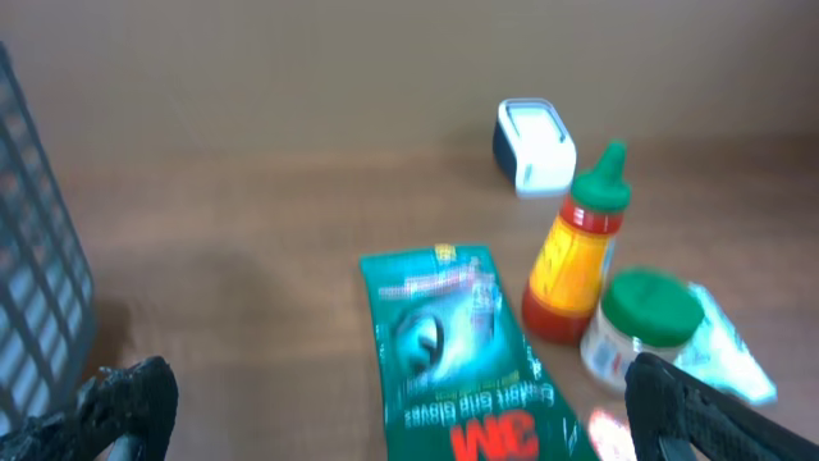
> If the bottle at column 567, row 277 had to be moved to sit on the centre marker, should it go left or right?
left
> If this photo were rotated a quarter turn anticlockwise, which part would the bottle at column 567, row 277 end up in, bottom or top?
top
